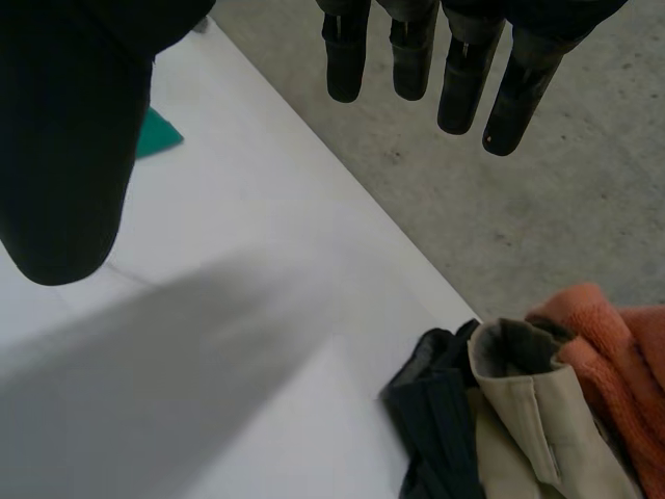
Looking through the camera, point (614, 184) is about 0.556 metres away.
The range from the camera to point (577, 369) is 0.238 metres.
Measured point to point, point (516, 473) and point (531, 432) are 0.029 metres apart.
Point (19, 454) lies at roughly 0.138 metres from the camera.
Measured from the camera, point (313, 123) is 0.697 metres away.
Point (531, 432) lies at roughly 0.223 metres from the camera.
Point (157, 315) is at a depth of 0.215 metres.
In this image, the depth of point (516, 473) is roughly 0.231 metres.
